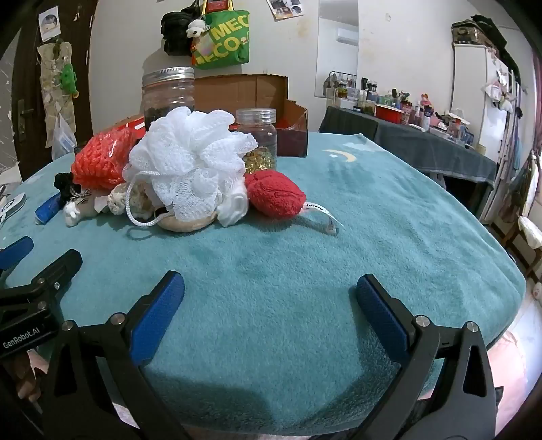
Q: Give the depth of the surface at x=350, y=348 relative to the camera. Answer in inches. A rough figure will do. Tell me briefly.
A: Approximately 3 inches.
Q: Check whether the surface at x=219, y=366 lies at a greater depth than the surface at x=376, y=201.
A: No
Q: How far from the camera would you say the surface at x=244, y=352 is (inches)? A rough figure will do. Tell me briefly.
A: Close to 3 inches.
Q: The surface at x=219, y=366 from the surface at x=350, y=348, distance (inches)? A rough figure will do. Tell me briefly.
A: I get 2 inches.
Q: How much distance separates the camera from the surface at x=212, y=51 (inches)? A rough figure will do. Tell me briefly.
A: The camera is 34 inches from the surface at x=212, y=51.
